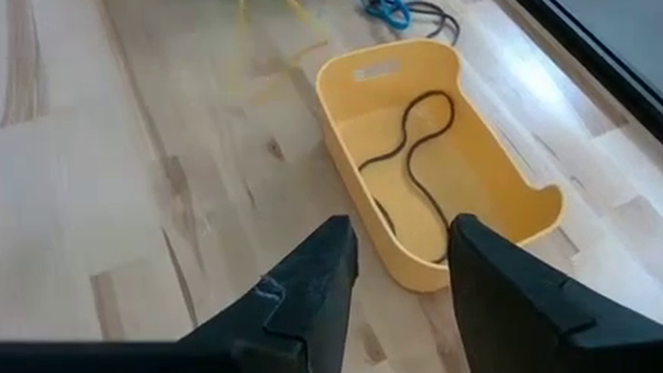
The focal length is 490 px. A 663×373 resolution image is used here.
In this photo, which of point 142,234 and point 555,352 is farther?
point 142,234

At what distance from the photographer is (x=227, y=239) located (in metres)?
0.303

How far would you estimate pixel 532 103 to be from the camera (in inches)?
14.91

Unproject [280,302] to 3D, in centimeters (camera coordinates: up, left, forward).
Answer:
(-1.6, 0.7, 6.8)

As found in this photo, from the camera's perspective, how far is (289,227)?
309mm

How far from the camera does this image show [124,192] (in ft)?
1.036

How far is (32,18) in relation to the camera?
396 mm

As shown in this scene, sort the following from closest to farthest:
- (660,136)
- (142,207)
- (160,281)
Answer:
(160,281) < (142,207) < (660,136)

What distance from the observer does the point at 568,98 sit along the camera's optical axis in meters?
0.384

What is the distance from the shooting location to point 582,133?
0.365 m

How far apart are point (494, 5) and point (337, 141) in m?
0.266

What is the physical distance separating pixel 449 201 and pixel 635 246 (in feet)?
0.416

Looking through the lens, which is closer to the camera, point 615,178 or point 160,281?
point 160,281

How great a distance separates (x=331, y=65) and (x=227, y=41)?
0.133 meters

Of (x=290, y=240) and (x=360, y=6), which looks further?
(x=360, y=6)

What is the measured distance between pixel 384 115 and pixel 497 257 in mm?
280

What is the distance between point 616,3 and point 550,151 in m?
1.971

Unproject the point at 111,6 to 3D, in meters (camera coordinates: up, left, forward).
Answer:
(0.150, 0.183, 0.410)

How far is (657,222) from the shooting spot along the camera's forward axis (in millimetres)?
325

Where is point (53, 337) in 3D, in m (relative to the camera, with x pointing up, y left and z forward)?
(-0.078, 0.143, 0.268)

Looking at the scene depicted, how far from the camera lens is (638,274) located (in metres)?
0.304

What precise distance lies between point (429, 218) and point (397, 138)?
0.215 feet

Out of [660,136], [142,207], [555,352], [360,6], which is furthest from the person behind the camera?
[360,6]
